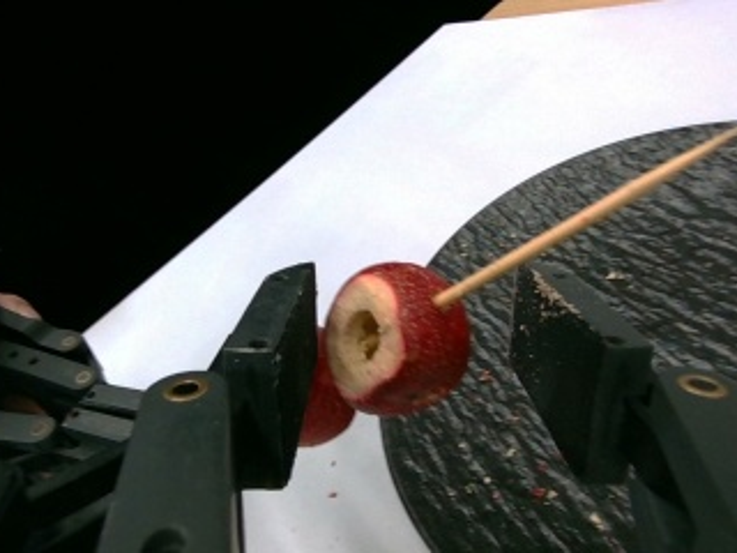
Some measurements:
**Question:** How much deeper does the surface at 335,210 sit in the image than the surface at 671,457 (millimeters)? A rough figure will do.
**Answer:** around 330 millimeters

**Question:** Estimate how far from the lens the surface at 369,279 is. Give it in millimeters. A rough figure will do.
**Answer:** around 97 millimeters

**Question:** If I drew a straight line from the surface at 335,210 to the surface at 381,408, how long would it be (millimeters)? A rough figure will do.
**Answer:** around 305 millimeters

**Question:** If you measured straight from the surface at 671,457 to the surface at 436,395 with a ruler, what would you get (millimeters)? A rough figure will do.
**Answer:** around 42 millimeters

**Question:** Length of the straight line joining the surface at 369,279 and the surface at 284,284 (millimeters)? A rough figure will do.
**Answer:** around 17 millimeters

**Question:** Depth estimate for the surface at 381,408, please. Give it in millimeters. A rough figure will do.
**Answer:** around 96 millimeters

